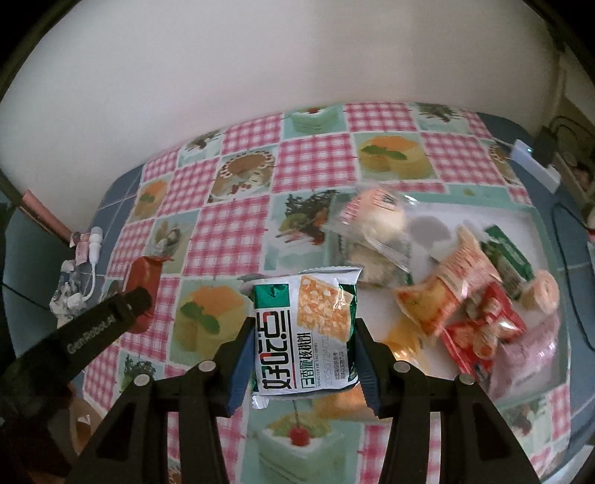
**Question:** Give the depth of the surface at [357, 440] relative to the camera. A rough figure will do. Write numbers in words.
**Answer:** One hundred sixty-one millimetres.

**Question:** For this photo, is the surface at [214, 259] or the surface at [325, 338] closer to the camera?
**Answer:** The surface at [325, 338].

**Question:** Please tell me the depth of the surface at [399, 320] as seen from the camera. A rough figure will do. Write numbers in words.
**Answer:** Two hundred two millimetres.

